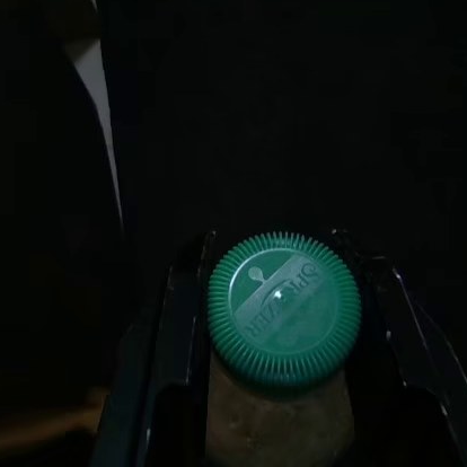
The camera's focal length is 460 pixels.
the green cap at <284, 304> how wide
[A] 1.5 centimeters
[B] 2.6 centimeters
[B]
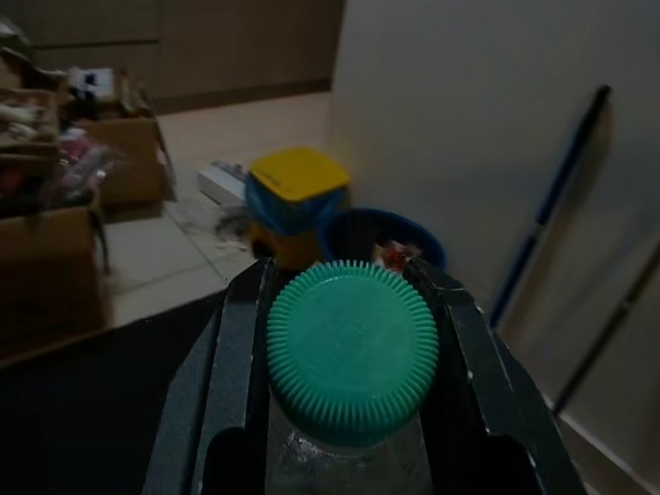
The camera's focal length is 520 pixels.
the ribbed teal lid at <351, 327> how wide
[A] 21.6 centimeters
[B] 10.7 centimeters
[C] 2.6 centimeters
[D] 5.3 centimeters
[C]
